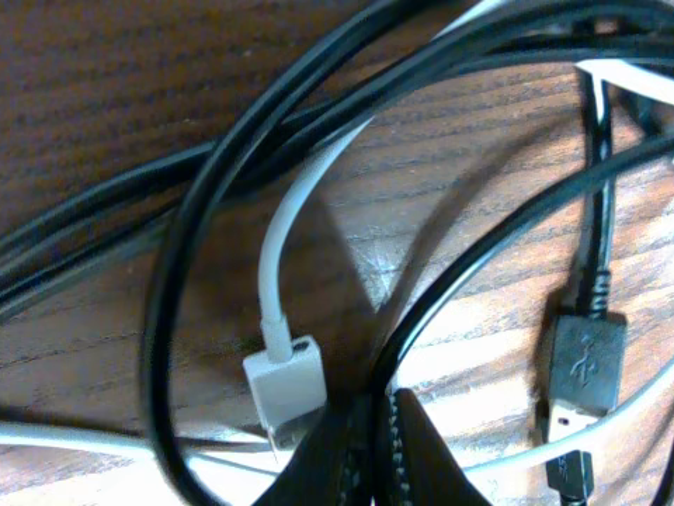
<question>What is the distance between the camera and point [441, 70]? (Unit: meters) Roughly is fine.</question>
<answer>Roughly 0.07 meters</answer>
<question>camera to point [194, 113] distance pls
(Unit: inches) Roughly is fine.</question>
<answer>Roughly 3 inches</answer>
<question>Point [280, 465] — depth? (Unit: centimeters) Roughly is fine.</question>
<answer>Roughly 9 centimeters</answer>
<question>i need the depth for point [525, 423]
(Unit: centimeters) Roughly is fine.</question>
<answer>Roughly 12 centimeters</answer>
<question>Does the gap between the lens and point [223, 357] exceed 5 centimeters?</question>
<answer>Yes</answer>
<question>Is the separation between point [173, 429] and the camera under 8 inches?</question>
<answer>Yes</answer>
